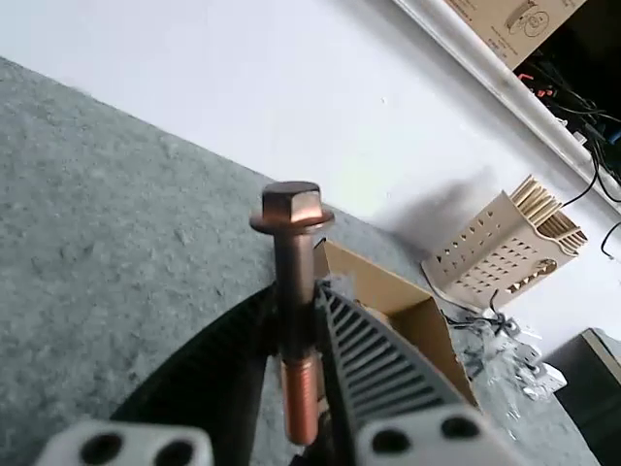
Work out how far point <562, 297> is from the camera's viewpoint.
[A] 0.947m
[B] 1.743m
A

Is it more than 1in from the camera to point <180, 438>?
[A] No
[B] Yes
B

